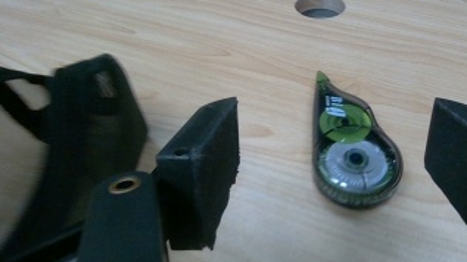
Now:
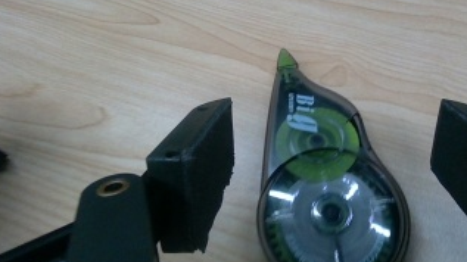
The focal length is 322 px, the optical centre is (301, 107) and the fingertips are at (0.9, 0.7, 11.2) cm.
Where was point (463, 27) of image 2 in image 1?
[438, 60]
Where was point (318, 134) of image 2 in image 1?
[345, 118]
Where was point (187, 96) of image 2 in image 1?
[256, 100]
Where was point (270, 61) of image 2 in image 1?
[309, 79]
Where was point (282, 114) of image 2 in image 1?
[322, 107]
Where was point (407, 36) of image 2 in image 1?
[400, 65]
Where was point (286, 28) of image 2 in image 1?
[318, 59]
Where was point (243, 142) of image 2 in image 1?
[297, 127]
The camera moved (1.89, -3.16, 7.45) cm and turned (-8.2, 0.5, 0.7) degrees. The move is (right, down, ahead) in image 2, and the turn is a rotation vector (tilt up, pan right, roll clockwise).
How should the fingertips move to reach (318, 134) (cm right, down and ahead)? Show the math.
Same point in image 1: (345, 118)
Lens distortion: small
With the camera's turn undone = (345, 118) rotated by (8.2, -0.5, -0.7) degrees = (342, 71)
Parallax in y = 71 - 134 = -63 px
Pixels from centre = 71 - 107 = -36 px
Depth = (focal length * move down - pixels from centre * move ahead) / parallax = (322 * (-3.16) - (-36) * 7.45) / (-63) = (-1017.52 - (-268.2)) / (-63) = -749.32 / (-63) = 11.9 cm
Right of the camera = (x - centre x) * depth / focal length = (318 - 301) * 11.9 / 322 = 0.6 cm
Down from the camera = (y - centre y) * depth / focal length = (134 - 107) * 11.9 / 322 = 1.0 cm
From the fingertips = (right, down, depth) - fingertips = (0.6, 1.0, 11.9) - (0.9, 0.7, 11.2) = (-0.3, 0.3, 0.7) cm
Would the fingertips close on that exact spot? maybe
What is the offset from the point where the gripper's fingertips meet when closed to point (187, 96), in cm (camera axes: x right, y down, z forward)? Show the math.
Same point in image 1: (256, 100)
Lens distortion: small
With the camera's turn undone = (256, 100) rotated by (8.2, -0.5, -0.7) degrees = (252, 54)
Parallax in x = 252 - 187 = 65 px
Pixels from centre = 252 - 301 = -49 px
Depth = (focal length * move right - pixels from centre * move ahead) / parallax = (322 * 1.89 - (-49) * 7.45) / 65 = (608.58 - (-365.05)) / 65 = 973.63 / 65 = 15.0 cm
Right of the camera = (x - centre x) * depth / focal length = (187 - 301) * 15.0 / 322 = -5.3 cm
Down from the camera = (y - centre y) * depth / focal length = (96 - 107) * 15.0 / 322 = -0.5 cm
From the fingertips = (right, down, depth) - fingertips = (-5.3, -0.5, 15.0) - (0.9, 0.7, 11.2) = (-6.2, -1.2, 3.8) cm
Would the fingertips close on that exact spot? no
